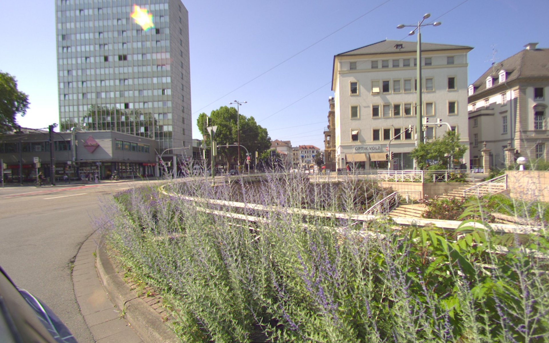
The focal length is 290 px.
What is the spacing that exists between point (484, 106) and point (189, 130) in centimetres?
6551

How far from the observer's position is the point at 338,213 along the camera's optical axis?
71.6 ft

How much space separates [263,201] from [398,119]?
32.9m

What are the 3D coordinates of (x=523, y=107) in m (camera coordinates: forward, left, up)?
(42.87, -38.12, 9.25)

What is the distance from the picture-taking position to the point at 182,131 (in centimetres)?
7169

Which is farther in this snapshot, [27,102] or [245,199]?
[27,102]

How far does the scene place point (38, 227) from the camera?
8.29m

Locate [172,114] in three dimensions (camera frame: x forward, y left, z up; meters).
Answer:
(66.51, 22.80, 12.70)

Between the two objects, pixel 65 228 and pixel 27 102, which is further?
pixel 27 102

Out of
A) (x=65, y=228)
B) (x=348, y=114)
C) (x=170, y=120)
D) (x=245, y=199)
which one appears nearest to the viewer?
(x=65, y=228)

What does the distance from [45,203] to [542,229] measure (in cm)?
1799

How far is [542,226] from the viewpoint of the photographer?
3611mm

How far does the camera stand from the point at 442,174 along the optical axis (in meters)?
21.2

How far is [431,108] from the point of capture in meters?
44.2

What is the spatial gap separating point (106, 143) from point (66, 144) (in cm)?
625

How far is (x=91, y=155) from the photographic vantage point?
51.0 metres

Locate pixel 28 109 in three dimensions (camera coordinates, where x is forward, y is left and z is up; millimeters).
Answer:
(51705, 43875, 10717)

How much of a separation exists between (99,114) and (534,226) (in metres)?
79.0

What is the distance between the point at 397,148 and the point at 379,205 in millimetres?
27563

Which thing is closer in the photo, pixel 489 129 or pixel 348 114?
pixel 348 114

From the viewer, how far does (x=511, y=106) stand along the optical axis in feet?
146

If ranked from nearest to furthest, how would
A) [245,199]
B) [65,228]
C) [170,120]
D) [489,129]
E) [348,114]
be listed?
[65,228] < [245,199] < [348,114] < [489,129] < [170,120]

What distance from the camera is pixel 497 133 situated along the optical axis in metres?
47.8
